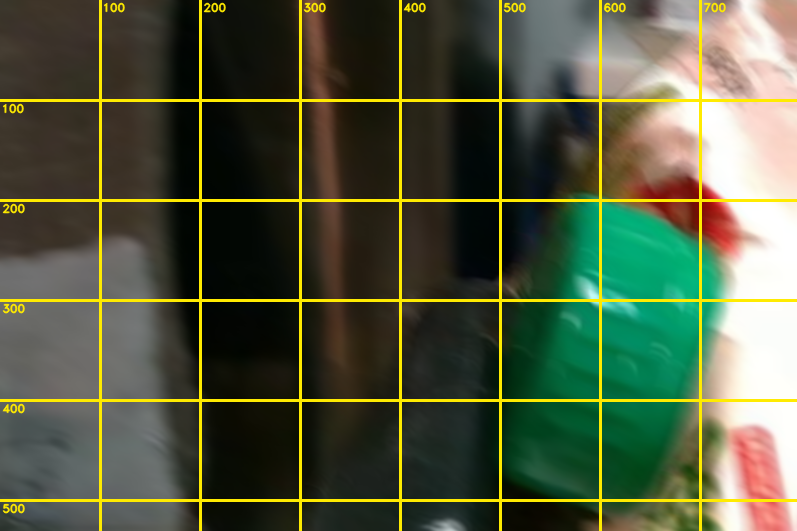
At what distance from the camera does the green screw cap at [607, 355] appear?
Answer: About 6.2 centimetres
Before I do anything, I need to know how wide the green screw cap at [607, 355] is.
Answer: About 1.8 centimetres
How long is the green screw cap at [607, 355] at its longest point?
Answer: About 2.8 centimetres
